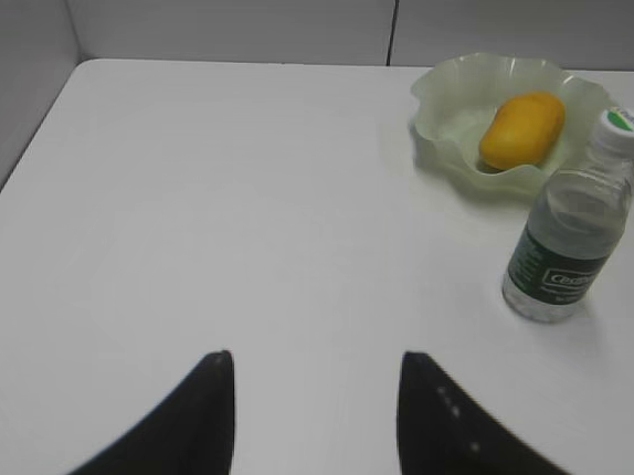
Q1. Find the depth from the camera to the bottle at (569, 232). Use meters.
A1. Roughly 0.366 meters.

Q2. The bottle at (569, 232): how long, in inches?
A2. Roughly 6.7 inches.

